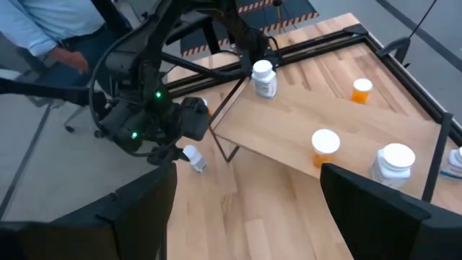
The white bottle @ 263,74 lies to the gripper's right.
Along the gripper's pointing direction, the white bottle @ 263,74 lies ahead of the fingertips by seventeen inches.
